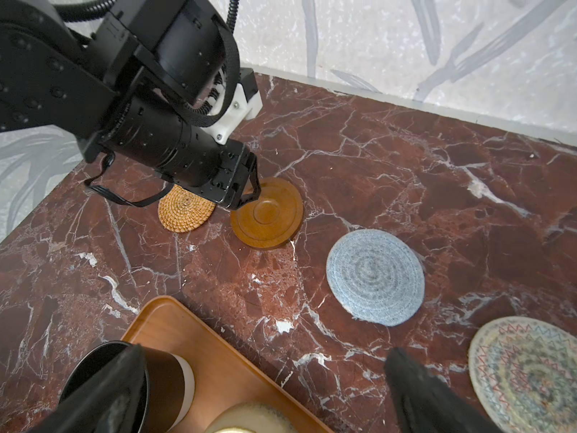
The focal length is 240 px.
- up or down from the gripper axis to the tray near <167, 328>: down
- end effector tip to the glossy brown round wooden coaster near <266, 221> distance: 259 mm
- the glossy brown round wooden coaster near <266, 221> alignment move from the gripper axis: right by 12 mm / down by 74 mm
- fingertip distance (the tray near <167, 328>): 272 mm
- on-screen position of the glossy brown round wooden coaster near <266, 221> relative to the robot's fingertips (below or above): above
